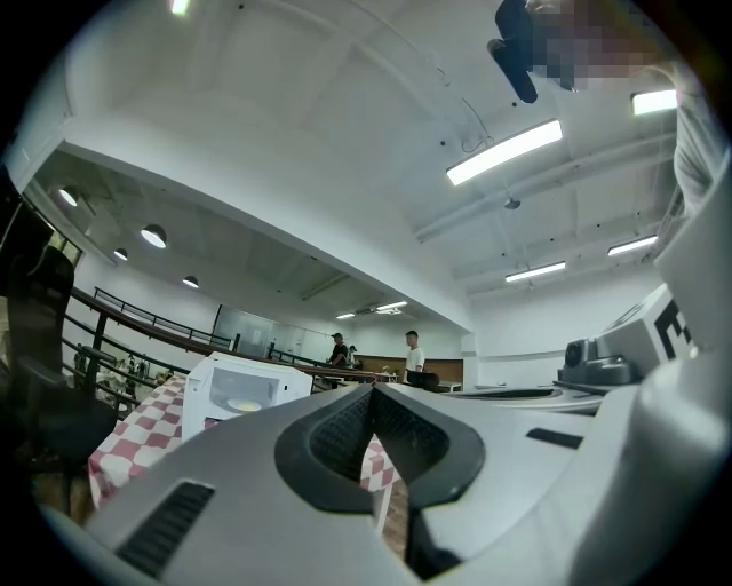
Q: depth of the microwave at [247, 394]
Answer in a sentence.
A: Along the camera's viewing axis, the microwave at [247, 394] is 0.67 metres out.
Q: I'm trying to figure out how much farther back the point at [325, 308] is than the point at [339, 220]. Any idea? Answer in a sentence.
A: Depth-wise, the point at [325, 308] exceeds the point at [339, 220] by 4.43 metres.
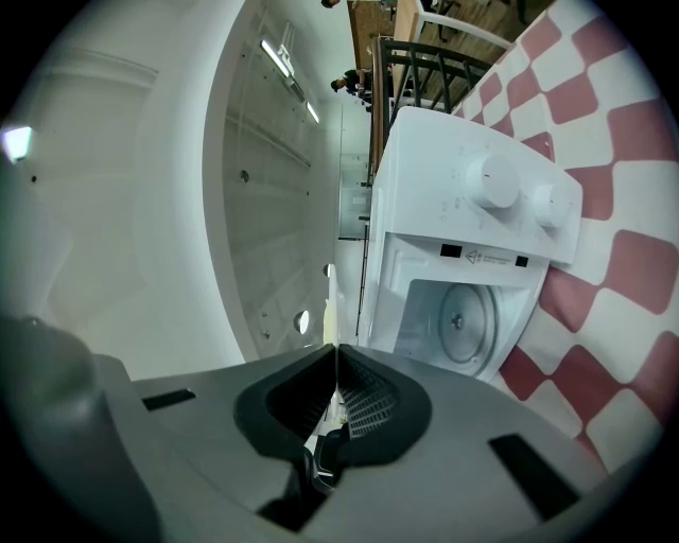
Q: depth of the point at [410, 165]
Answer in a sentence.
A: Along the camera's viewing axis, the point at [410, 165] is 0.09 metres out.
Q: I'm trying to figure out how much farther back the point at [249, 180] is than the point at [431, 162]. Any idea? Answer in a sentence.
A: Depth-wise, the point at [249, 180] exceeds the point at [431, 162] by 2.69 metres.
